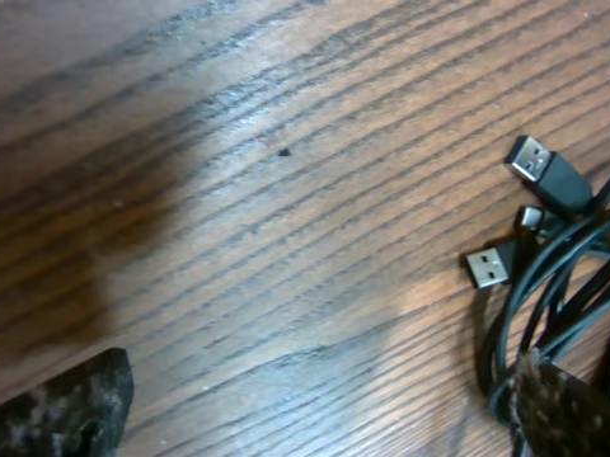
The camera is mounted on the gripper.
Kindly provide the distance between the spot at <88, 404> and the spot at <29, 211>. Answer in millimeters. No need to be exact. approx 46 mm
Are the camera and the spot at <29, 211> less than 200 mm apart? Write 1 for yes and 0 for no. 1
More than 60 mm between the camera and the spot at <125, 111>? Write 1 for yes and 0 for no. 1
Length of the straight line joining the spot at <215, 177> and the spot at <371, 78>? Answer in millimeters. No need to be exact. Around 53 mm, point to point.
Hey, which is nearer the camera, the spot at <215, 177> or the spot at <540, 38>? That's the spot at <215, 177>.
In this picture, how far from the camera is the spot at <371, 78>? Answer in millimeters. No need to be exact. Roughly 118 mm from the viewpoint.
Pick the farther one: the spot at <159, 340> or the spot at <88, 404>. That's the spot at <159, 340>.
